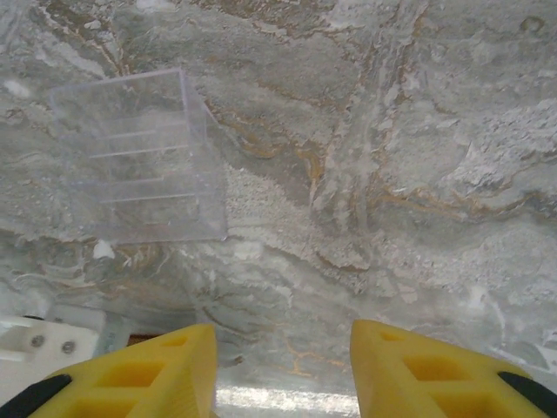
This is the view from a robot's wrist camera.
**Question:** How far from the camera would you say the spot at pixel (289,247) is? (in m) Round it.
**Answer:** Roughly 0.27 meters from the viewpoint.

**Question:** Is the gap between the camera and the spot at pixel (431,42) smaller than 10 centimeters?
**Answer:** No.

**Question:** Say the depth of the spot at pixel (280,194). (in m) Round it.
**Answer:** Somewhere near 0.27 meters.

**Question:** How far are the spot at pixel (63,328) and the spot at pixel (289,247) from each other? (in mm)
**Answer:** The distance is about 154 millimeters.

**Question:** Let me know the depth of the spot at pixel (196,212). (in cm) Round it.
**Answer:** I'd say 28 centimeters.

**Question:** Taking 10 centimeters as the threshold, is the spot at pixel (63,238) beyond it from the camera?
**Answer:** Yes.

